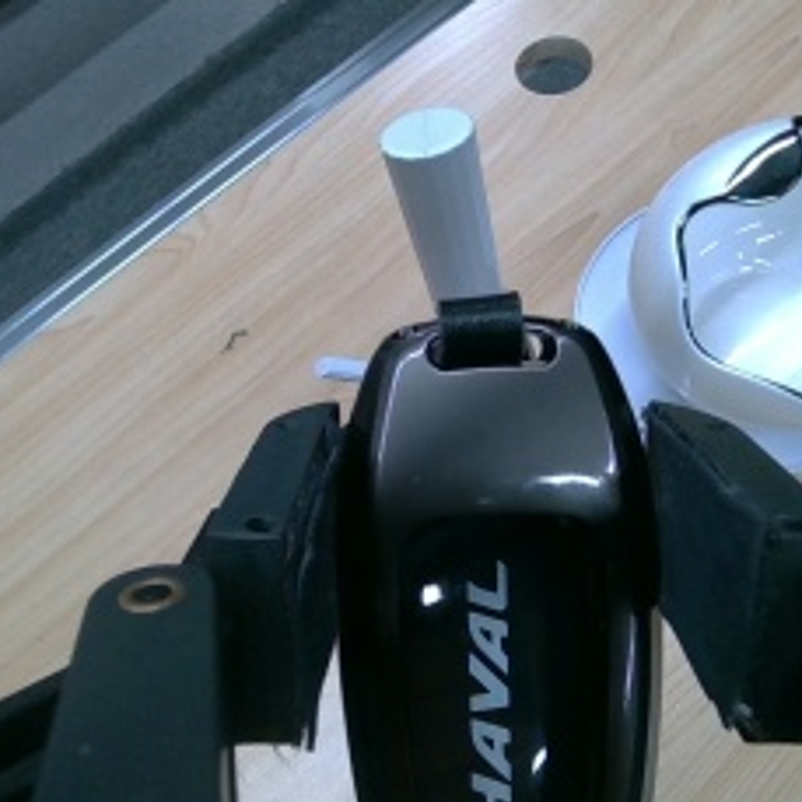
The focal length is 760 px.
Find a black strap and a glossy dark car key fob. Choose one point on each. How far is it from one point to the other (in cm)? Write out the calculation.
Black strap: pixel (481, 323), depth ≈ 10.6 cm
Glossy dark car key fob: pixel (495, 523), depth ≈ 9.1 cm
Difference in the image plane ≈ 2.6 cm
Depth difference = 10.6 - 9.1 = 1.5 cm
Distance = sqrt(difference in the image plane^2 + depth difference^2) = sqrt(2.6^2 + 1.5^2) = 3.0 cm
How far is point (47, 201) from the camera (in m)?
1.351
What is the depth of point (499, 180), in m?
0.465
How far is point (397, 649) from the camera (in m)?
0.093
